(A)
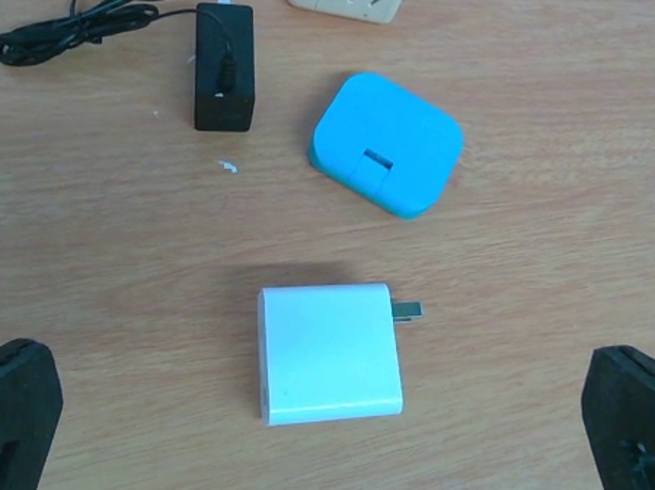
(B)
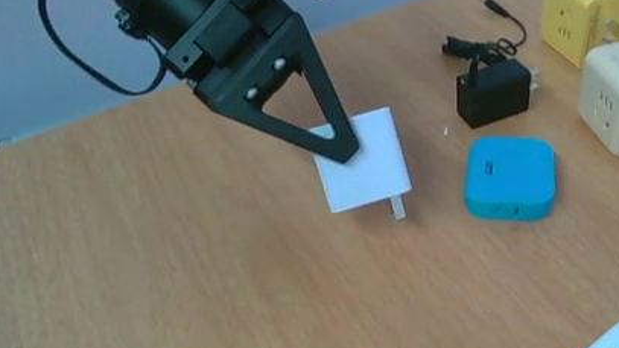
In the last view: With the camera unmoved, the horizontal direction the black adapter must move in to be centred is left.
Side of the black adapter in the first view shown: left.
